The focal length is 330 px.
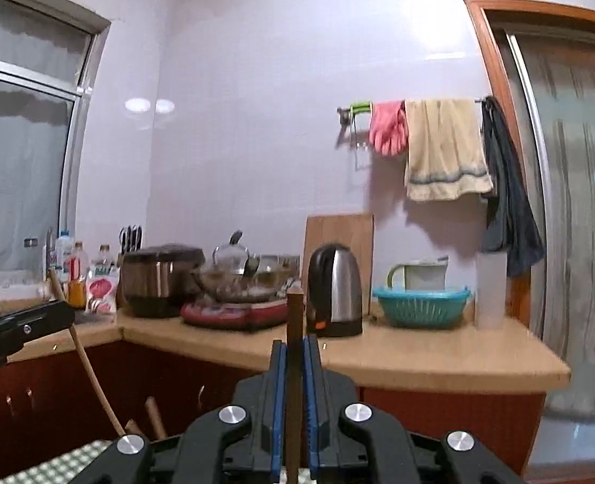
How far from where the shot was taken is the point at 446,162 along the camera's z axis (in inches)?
38.63

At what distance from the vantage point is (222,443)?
62 millimetres

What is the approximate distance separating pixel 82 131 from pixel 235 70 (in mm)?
822

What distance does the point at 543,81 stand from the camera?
3.571 ft

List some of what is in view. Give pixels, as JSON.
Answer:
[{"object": "darker wooden chopstick", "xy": [295, 318]}]

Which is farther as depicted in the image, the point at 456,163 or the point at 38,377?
the point at 456,163

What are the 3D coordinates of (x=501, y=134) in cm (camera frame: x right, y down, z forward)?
(66.9, -36.7, 89.8)

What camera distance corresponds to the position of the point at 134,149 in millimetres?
1595

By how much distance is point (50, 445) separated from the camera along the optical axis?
1.871 feet

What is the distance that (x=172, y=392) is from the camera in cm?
79.4

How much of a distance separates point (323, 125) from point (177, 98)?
921 millimetres

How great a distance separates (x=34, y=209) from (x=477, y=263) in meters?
1.854

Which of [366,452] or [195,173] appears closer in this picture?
[366,452]

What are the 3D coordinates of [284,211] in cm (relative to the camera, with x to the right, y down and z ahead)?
(-5.1, -12.2, 131.7)

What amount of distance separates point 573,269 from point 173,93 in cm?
218.3

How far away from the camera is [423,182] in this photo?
3.396ft

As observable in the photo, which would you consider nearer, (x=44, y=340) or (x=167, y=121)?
(x=44, y=340)

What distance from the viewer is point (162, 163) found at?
1.638 metres
